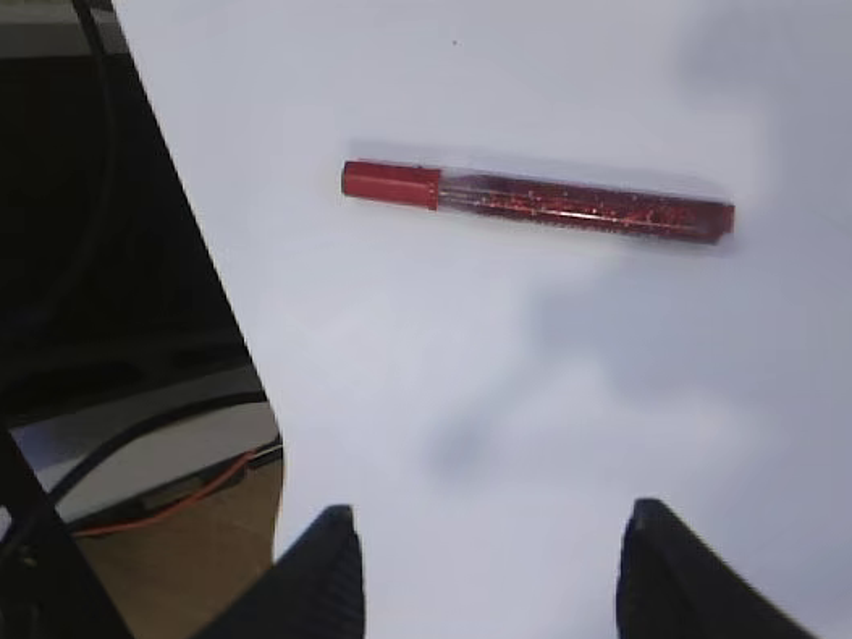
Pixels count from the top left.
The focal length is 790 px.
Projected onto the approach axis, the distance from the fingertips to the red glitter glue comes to 15.9 cm.
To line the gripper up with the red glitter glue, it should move 2.1 cm to the right and 1.3 cm up.
